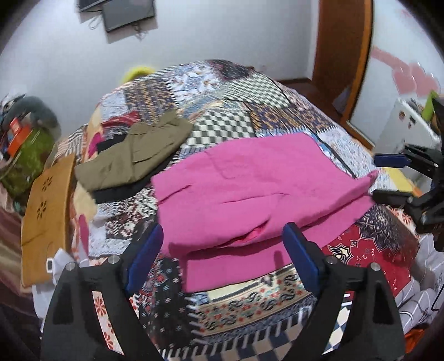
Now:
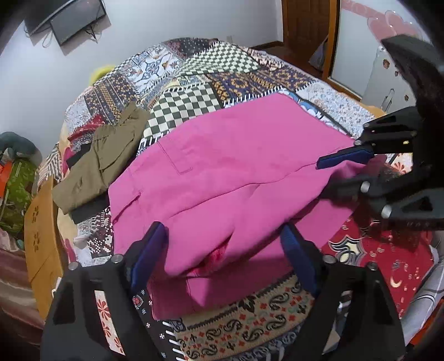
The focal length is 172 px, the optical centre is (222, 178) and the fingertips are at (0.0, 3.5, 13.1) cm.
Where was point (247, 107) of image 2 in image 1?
[280, 140]
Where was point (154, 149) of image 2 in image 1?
[202, 156]
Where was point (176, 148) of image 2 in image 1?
[223, 160]
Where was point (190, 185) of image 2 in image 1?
[233, 187]
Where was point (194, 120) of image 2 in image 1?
[237, 141]
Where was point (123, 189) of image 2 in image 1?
[170, 180]
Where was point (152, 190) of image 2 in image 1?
[201, 184]
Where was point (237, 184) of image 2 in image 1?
[269, 192]
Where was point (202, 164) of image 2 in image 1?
[245, 177]
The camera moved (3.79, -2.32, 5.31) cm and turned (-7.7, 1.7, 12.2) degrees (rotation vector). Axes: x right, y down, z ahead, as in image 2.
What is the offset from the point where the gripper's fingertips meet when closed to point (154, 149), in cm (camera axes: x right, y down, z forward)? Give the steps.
Match in image 1: (202, 156)
Lens distortion: too large to triangulate
Depth by eye ≈ 20.2 cm
Right of the camera ≈ -8.7 cm
Down from the camera ≈ -3.7 cm
From the fingertips = (right, down, depth) - fingertips = (-8.7, -3.7, 20.2) - (0.0, 3.5, 13.1) = (-8.7, -7.2, 7.1) cm
Is that point where the fingertips would close? no
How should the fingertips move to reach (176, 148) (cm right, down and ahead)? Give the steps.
Match in image 1: (223, 160)
Lens distortion: too large to triangulate
Depth by eye ≈ 19.4 cm
Right of the camera ≈ -5.5 cm
Down from the camera ≈ -3.6 cm
From the fingertips = (right, down, depth) - fingertips = (-5.5, -3.6, 19.4) - (0.0, 3.5, 13.1) = (-5.5, -7.1, 6.3) cm
Is that point where the fingertips would close? no
